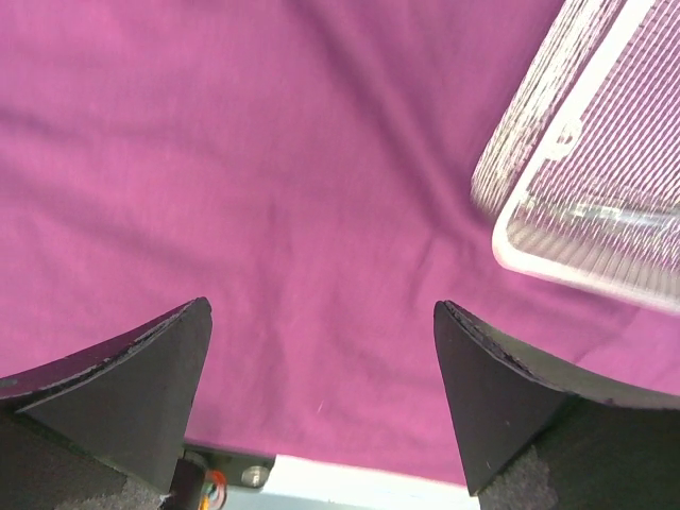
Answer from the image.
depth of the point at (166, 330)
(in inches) ~4.4 inches.
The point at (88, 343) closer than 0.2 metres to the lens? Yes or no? No.
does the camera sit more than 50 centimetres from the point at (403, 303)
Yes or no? No.
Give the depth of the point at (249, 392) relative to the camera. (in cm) ~38.9 centimetres.
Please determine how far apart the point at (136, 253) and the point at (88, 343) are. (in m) ~0.106 metres.
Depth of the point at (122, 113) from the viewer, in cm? ~24.8 centimetres.
